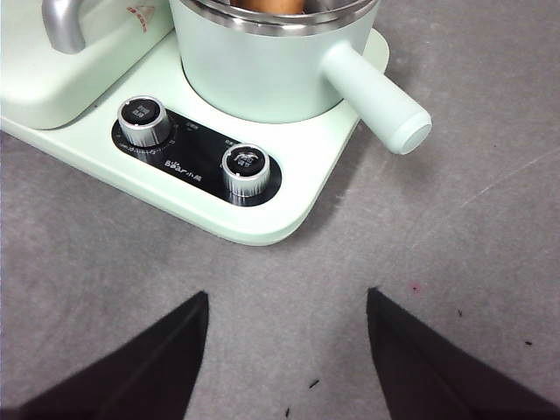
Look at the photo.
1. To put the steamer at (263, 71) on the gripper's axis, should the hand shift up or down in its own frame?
You'd move up.
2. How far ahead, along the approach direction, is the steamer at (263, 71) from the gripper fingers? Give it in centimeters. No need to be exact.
About 18cm along the axis.
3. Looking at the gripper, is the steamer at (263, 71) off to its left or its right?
From what I can see, left.
